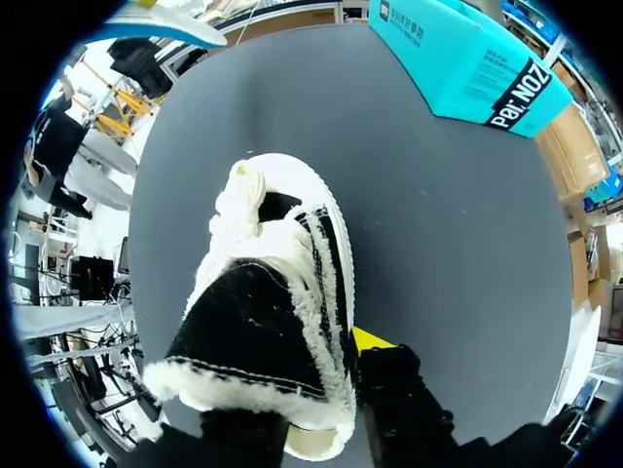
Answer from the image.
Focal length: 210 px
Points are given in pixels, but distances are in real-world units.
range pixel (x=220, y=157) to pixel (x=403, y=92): 24.6 cm.
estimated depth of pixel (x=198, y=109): 22.2 cm.
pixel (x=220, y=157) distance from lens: 20.0 cm.
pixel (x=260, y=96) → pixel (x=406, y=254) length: 26.8 cm.
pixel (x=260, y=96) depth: 21.1 cm.
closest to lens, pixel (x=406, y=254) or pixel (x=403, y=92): Pixel (x=406, y=254).
